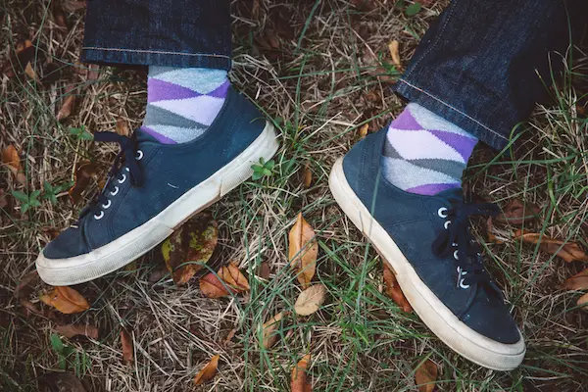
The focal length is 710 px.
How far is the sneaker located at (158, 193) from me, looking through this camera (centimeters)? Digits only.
75.4
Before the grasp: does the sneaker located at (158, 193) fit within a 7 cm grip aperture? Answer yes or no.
no
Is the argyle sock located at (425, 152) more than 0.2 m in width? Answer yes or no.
no
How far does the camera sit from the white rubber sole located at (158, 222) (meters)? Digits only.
0.758
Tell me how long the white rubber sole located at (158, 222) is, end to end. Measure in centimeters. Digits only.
28.0
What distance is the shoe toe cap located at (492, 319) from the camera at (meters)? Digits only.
0.708
